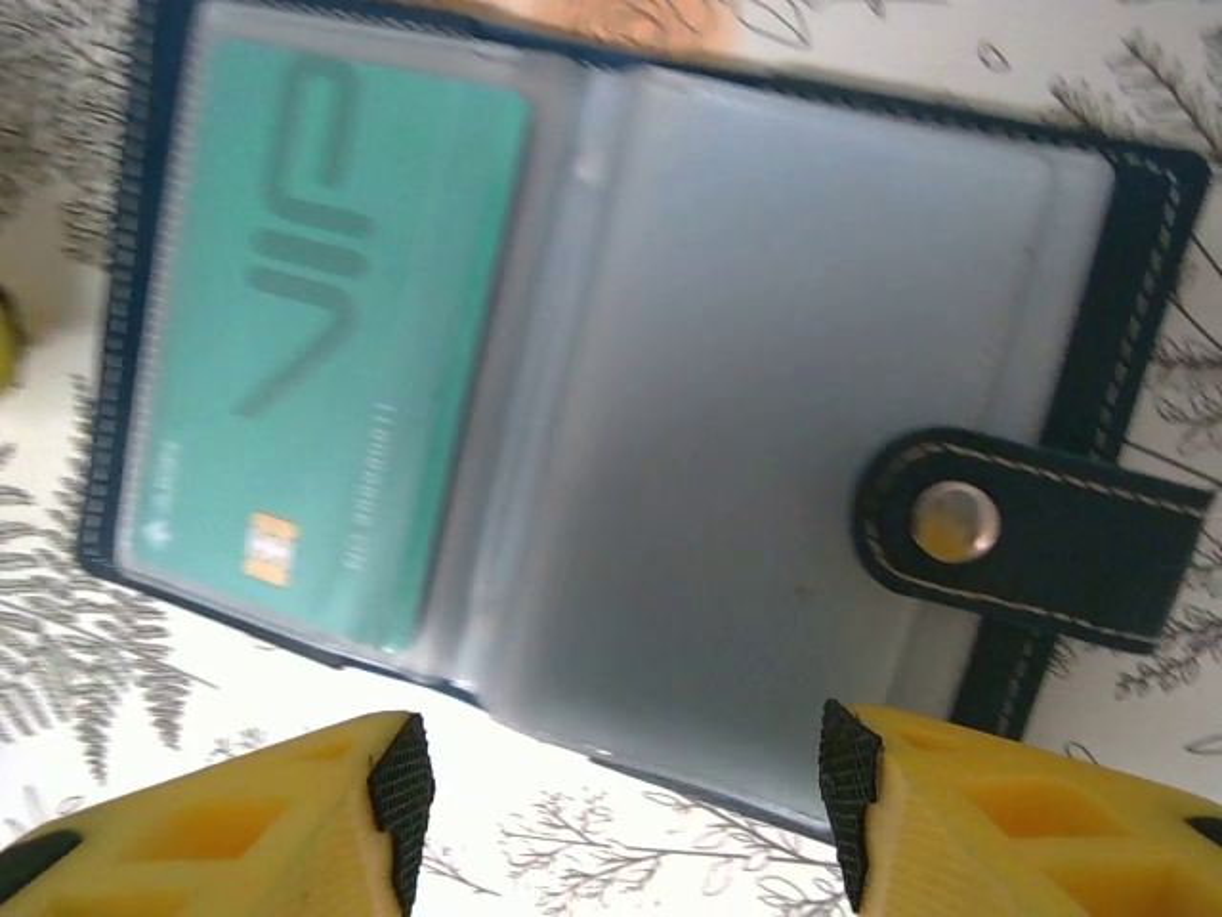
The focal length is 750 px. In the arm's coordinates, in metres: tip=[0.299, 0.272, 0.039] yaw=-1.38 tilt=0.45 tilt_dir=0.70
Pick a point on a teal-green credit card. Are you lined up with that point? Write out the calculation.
Teal-green credit card: pixel (340, 190)
Where the gripper would land: (660, 676)
Error right in the picture ≈ -0.045 m
Error up in the picture ≈ 0.076 m
Picture right, in the arm's axes = (cos(yaw), sin(yaw)) = (cos(-1.38), sin(-1.38)) = (0.190, -0.982)
Picture up, in the arm's axes = (-sin(yaw), cos(yaw)) = (0.982, 0.190)
Move = error right * picture right + error up * picture up = -0.045 * (0.190, -0.982) + 0.076 * (0.982, 0.190) = (0.066, 0.059) m
Goal = tip + move = (0.299, 0.272) + (0.066, 0.059) = (0.365, 0.331) m
Length of the move = sqrt(0.066^2 + 0.059^2) = 0.089 m
Lined up (within 0.02 m)? 0.089 >= 0.02, so no
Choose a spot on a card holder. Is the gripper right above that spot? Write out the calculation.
Card holder: pixel (592, 476)
Where the gripper would land: (660, 676)
Error right in the picture ≈ -0.010 m
Error up in the picture ≈ 0.032 m
Picture right, in the arm's axes = (cos(yaw), sin(yaw)) = (cos(-1.38), sin(-1.38)) = (0.190, -0.982)
Picture up, in the arm's axes = (-sin(yaw), cos(yaw)) = (0.982, 0.190)
Move = error right * picture right + error up * picture up = -0.010 * (0.190, -0.982) + 0.032 * (0.982, 0.190) = (0.030, 0.016) m
Goal = tip + move = (0.299, 0.272) + (0.030, 0.016) = (0.329, 0.288) m
Length of the move = sqrt(0.030^2 + 0.016^2) = 0.034 m
Lined up (within 0.02 m)? 0.034 >= 0.02, so no
